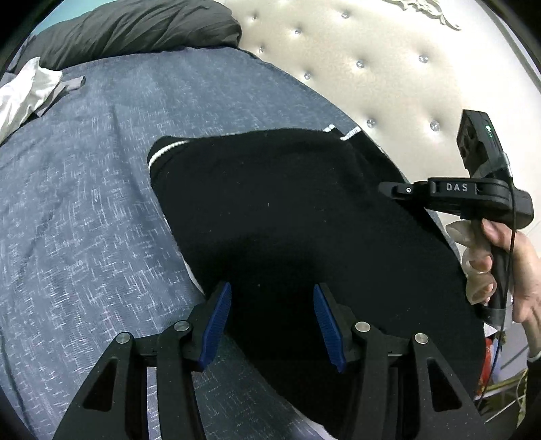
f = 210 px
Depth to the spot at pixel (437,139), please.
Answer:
26.6 cm
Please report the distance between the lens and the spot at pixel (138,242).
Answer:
14.6 cm
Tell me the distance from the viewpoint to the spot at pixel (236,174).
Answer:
13.8 cm
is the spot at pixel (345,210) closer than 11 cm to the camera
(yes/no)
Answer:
No
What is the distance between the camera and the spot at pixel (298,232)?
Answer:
13.3 cm
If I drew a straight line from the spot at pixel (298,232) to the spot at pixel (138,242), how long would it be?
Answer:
12.7 cm
